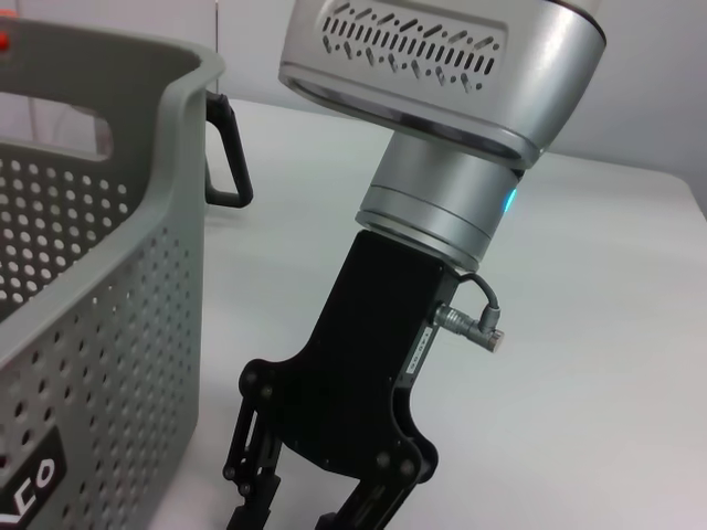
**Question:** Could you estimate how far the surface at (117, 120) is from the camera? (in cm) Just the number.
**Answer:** 31.8

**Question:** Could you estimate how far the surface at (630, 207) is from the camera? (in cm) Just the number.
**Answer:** 69.7

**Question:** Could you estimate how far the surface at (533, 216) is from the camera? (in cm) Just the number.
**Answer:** 65.2

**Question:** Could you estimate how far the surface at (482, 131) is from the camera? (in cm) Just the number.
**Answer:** 20.6

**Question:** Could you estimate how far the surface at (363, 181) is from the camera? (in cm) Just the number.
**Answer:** 68.5

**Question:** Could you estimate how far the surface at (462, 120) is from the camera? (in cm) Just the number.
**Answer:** 20.7

